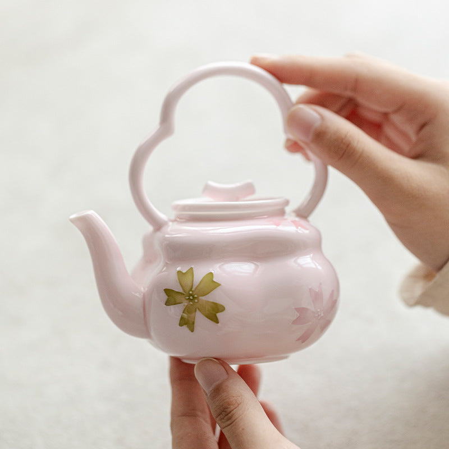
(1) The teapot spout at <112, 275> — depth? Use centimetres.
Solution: 38.6 cm from the camera.
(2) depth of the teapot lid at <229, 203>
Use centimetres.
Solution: 38.3 cm from the camera.
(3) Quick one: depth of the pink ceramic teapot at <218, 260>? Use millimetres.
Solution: Close to 375 mm.
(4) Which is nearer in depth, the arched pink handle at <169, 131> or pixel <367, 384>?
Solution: The nearer one is the arched pink handle at <169, 131>.
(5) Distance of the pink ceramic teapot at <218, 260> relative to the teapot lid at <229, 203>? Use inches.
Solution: About 1.0 in.
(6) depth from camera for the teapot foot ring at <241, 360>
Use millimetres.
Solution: 385 mm, roughly.
